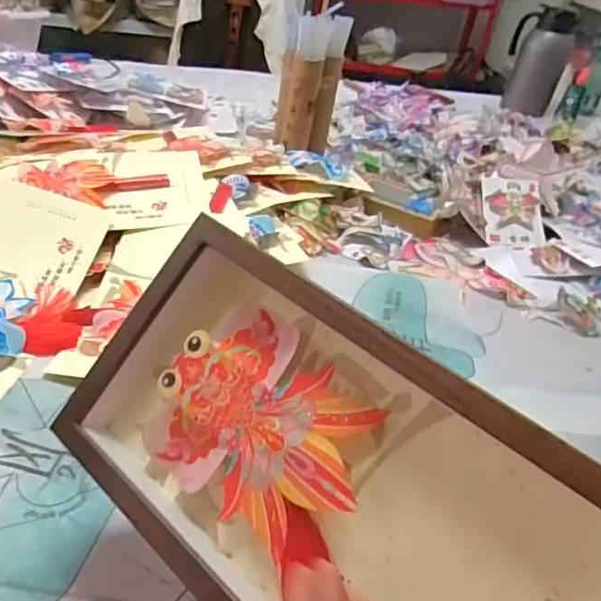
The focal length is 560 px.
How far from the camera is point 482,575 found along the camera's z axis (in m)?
0.321

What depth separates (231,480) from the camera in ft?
1.191

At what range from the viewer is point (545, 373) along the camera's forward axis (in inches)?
31.46

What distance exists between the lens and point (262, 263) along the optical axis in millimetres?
378

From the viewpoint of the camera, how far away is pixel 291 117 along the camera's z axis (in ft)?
3.696

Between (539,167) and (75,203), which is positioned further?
(539,167)

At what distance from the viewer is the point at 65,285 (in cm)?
71.0

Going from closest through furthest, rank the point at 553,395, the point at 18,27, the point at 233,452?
1. the point at 233,452
2. the point at 553,395
3. the point at 18,27

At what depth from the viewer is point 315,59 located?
3.555 feet

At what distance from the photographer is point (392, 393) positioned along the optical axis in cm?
36.7

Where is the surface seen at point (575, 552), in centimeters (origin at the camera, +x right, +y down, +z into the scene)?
(14.3, 13.4, 31.6)

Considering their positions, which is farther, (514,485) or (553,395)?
(553,395)

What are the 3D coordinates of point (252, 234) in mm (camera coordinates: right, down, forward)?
(-74, -95, 820)

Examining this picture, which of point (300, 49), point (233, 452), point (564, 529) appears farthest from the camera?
point (300, 49)

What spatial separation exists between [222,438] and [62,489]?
22.8 centimetres

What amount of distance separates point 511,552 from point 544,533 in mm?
21

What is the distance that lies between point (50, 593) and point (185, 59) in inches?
86.01

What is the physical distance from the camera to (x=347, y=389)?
37.6 cm

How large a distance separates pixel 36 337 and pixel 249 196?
423 mm

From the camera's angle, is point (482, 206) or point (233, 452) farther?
point (482, 206)

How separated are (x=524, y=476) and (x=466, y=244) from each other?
802mm

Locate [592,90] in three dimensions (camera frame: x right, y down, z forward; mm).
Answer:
(851, -622, 1839)

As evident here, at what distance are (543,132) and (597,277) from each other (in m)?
0.696
